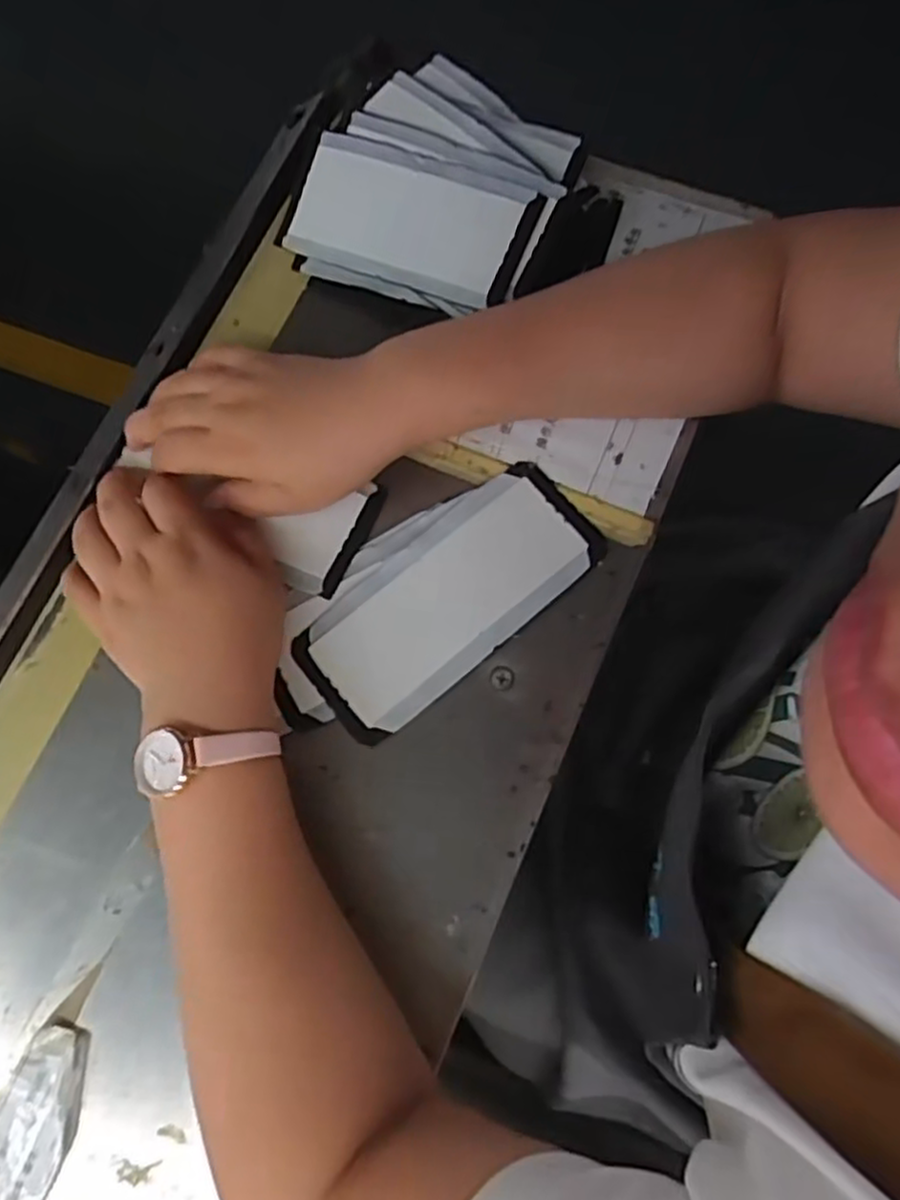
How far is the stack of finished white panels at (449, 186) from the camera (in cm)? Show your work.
Endpoints: (442, 56), (318, 279)
Physical size ≈ 14.5 cm
Size in the image = √((442 - 318)² + (279 - 56)²) = 255 px
Focal length ≈ 730 px
Depth = focal length × physical size / size in the image = 730 × 14.5 / 255 = 41.5 cm
